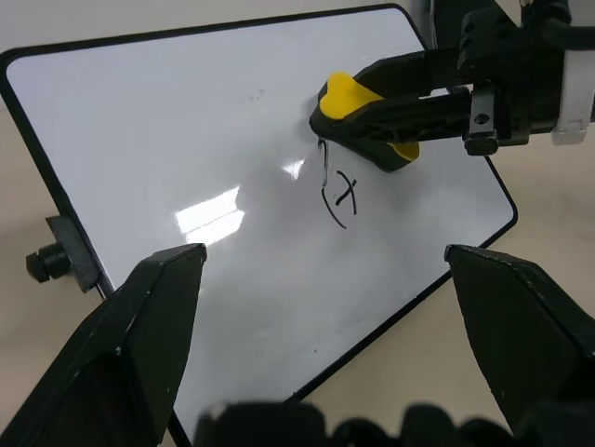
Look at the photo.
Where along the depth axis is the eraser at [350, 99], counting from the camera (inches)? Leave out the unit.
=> 7.7
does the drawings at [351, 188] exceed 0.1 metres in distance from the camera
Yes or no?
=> yes
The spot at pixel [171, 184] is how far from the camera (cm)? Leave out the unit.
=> 16.4
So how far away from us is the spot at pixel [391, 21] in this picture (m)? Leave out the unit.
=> 0.263
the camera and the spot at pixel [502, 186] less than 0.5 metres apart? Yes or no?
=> yes
